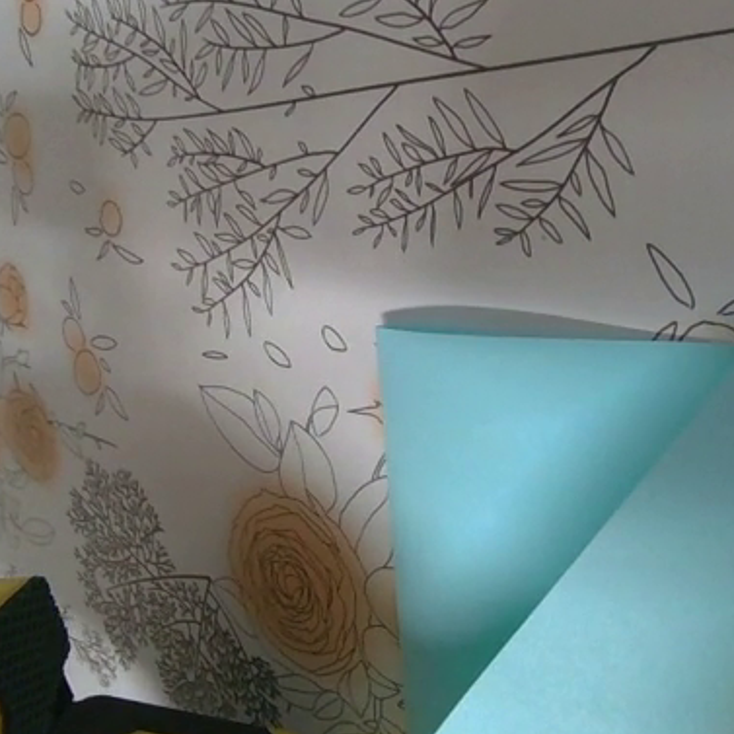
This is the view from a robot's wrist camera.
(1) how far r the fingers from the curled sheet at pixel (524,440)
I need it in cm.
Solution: That's about 2.8cm.
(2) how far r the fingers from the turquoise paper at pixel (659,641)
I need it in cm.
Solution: That's about 2.8cm.
